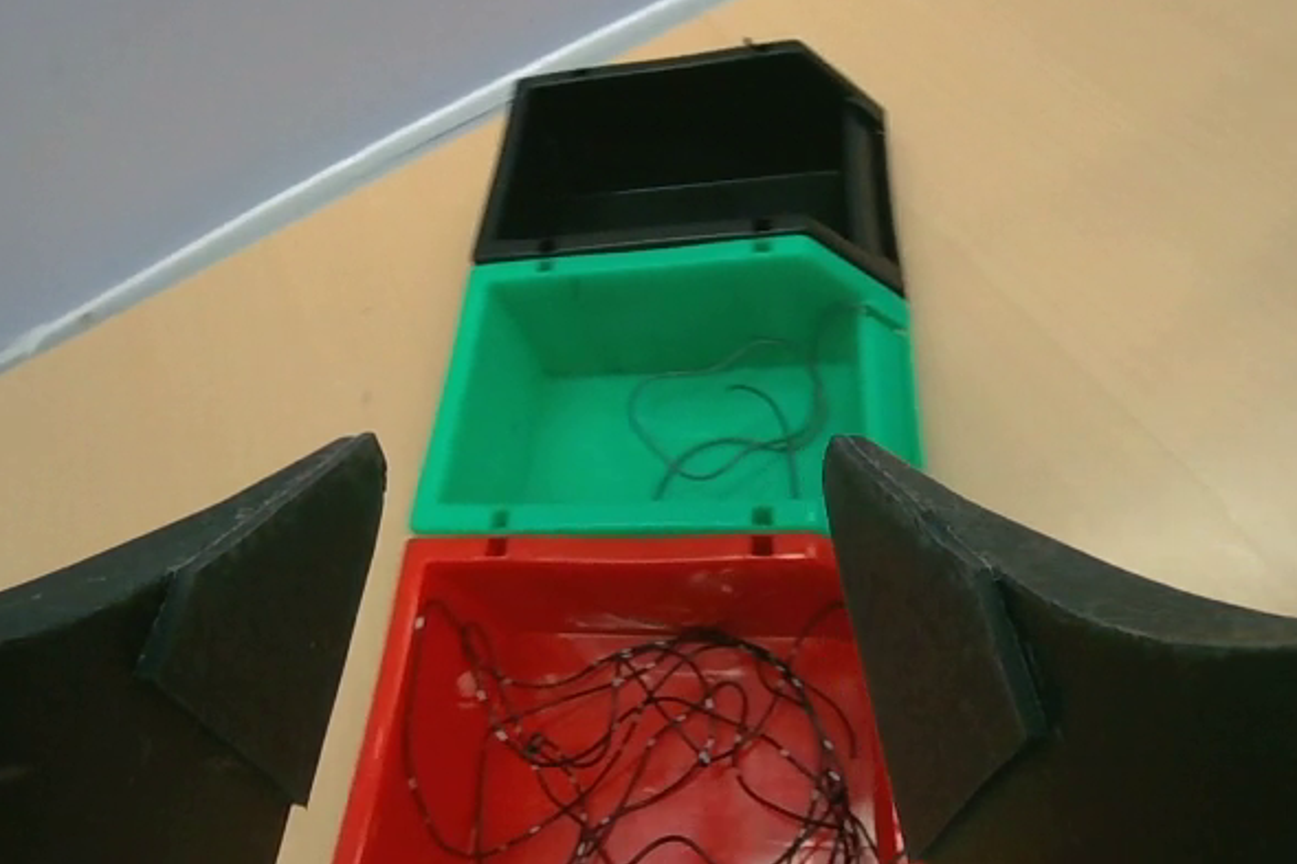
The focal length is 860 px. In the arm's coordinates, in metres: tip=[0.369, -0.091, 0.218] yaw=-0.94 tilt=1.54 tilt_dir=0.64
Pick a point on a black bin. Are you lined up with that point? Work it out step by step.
Black bin: at (733, 141)
Where the gripper would land if lowered vertically: (756, 731)
Offset right in the picture ≈ 0.017 m (measured parallel to the ground, though from here the point appears left of the landing spot)
Offset up in the picture ≈ 0.275 m
Picture right, in the arm's axes = (cos(yaw), sin(yaw)) = (cos(-0.94), sin(-0.94)) = (0.590, -0.808)
Picture up, in the arm's axes = (-sin(yaw), cos(yaw)) = (0.808, 0.590)
Move = offset right × picture right + offset up × picture up = 0.017 × (0.590, -0.808) + 0.275 × (0.808, 0.590) = (0.232, 0.149) m
Goal = tip + move = (0.369, -0.091) + (0.232, 0.149) = (0.601, 0.058) m
Length of the move = √(0.232² + 0.149²) = 0.276 m
Lined up (within 0.02 m)? 0.276 ≥ 0.02, so no
